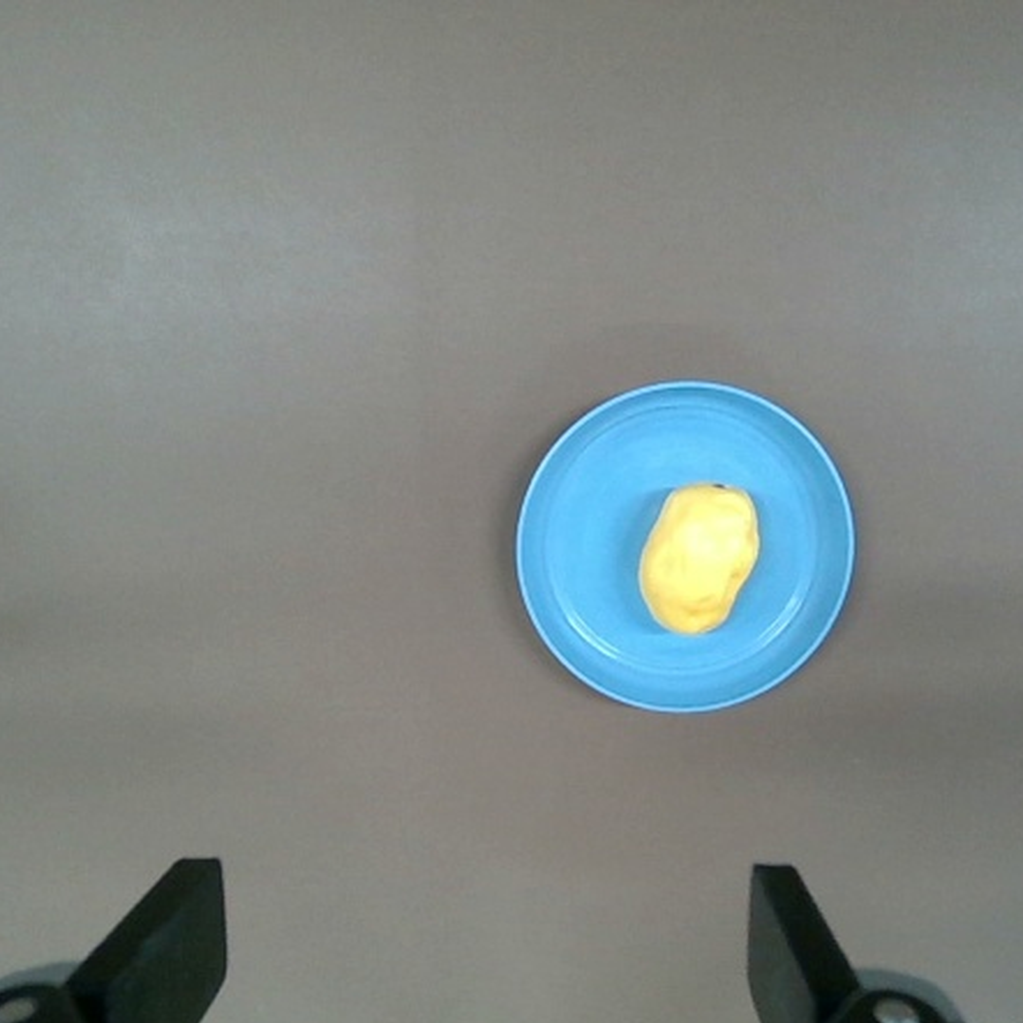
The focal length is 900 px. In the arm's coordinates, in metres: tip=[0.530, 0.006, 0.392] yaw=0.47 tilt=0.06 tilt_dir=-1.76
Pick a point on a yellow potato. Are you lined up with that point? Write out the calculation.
Yellow potato: at (700, 553)
Spot straight below the gripper: (556, 551)
Offset right in the image ≈ 0.081 m
Offset up in the image ≈ 0.006 m
Image right, in the arm's axes = (cos(yaw), sin(yaw)) = (cos(0.47), sin(0.47)) = (0.892, 0.453)
Image up, in the arm's axes = (-sin(yaw), cos(yaw)) = (-0.453, 0.892)
Move = offset right · image right + offset up · image up = 0.081 · (0.892, 0.453) + 0.006 · (-0.453, 0.892) = (0.070, 0.042) m
Goal = tip + move = (0.530, 0.006) + (0.070, 0.042) = (0.600, 0.048) m
Distance to move = √(0.070² + 0.042²) = 0.082 m
Lined up (within 0.02 m)? 0.082 ≥ 0.02, so no
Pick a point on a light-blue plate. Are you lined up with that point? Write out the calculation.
Light-blue plate: at (654, 439)
Spot straight below the gripper: (556, 551)
Offset right in the image ≈ 0.059 m
Offset up in the image ≈ 0.067 m
Image right, in the arm's axes = (cos(yaw), sin(yaw)) = (cos(0.47), sin(0.47)) = (0.892, 0.453)
Image up, in the arm's axes = (-sin(yaw), cos(yaw)) = (-0.453, 0.892)
Move = offset right · image right + offset up · image up = 0.059 · (0.892, 0.453) + 0.067 · (-0.453, 0.892) = (0.022, 0.086) m
Goal = tip + move = (0.530, 0.006) + (0.022, 0.086) = (0.552, 0.092) m
Distance to move = √(0.022² + 0.086²) = 0.089 m
Lined up (within 0.02 m)? 0.089 ≥ 0.02, so no
